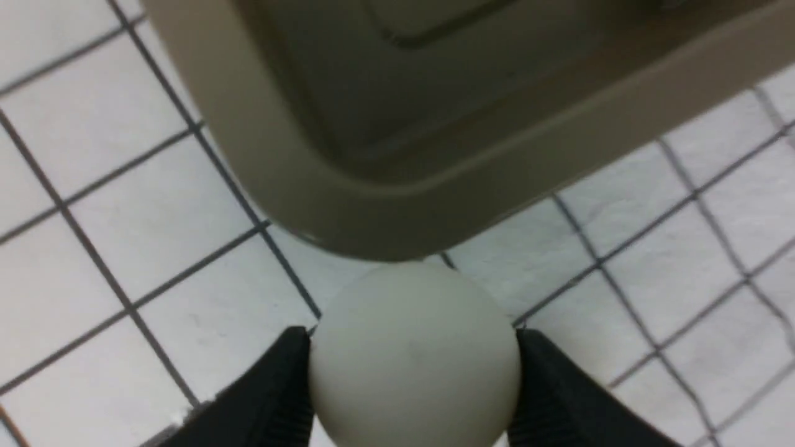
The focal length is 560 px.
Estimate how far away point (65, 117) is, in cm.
16.5
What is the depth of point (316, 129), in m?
0.173
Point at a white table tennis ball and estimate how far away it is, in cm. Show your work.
Position in the image: (415, 367)
Opposite edges: (310, 355), (518, 355)
Apparent size = 518 - 310 = 208 px
Actual size ~ 3.7 cm
Distance from the camera = focal length * actual size / apparent size = 560 * 3.7 / 208 = 10.0 cm
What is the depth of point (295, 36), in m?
0.174
